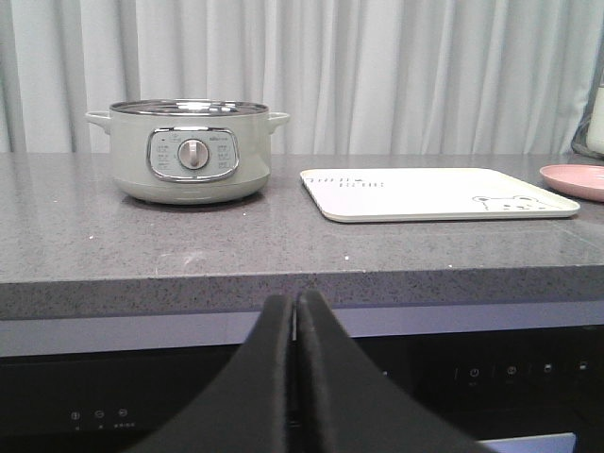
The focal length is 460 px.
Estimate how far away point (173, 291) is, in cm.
46.9
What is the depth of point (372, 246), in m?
0.55
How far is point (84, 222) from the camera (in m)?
0.61
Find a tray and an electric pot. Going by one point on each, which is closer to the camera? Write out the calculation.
Tray: at (346, 193), depth ≈ 75.1 cm
Electric pot: at (181, 151), depth ≈ 61.3 cm
Depths: 61.3 < 75.1
Closer to the camera: electric pot
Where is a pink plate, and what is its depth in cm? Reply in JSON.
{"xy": [588, 189], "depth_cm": 73.3}
